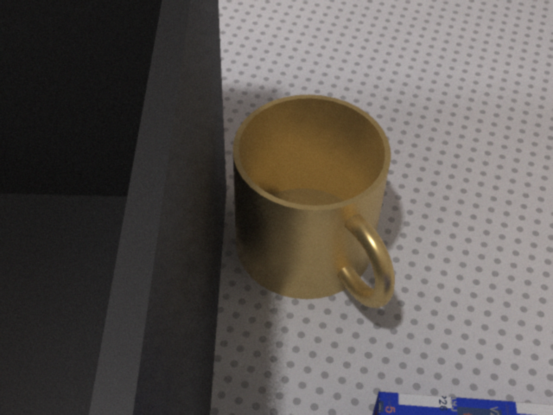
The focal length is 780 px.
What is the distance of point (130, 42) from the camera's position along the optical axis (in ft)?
1.287

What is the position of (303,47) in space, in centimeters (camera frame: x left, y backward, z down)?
(-2.0, -58.4, -11.9)

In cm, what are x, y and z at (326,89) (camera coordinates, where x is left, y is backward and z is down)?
(-3.5, -55.6, -8.3)

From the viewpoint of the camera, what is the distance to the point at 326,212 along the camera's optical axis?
0.385 meters

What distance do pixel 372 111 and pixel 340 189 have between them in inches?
3.39

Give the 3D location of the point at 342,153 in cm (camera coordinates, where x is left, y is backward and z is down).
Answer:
(-3.9, -45.8, -3.2)

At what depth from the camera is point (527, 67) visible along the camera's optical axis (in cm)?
57.5

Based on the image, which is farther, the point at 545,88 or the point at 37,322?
the point at 545,88

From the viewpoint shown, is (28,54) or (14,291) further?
(14,291)

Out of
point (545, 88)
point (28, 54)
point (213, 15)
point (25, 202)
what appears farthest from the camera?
point (545, 88)

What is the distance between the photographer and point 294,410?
0.403 metres

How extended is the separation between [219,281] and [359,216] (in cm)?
10.0

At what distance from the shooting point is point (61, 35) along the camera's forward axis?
390mm

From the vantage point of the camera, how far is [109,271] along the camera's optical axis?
1.479ft

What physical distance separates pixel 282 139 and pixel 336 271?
84mm

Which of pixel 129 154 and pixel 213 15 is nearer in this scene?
pixel 213 15

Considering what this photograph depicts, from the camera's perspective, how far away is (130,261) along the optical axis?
192 mm

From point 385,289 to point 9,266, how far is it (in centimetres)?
21.7

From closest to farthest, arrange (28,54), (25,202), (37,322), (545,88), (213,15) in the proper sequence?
(213,15)
(28,54)
(37,322)
(25,202)
(545,88)

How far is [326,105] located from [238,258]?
0.339 feet

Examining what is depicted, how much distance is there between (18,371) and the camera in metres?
0.410

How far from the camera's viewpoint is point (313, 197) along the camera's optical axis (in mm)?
487

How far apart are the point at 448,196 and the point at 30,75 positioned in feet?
0.852
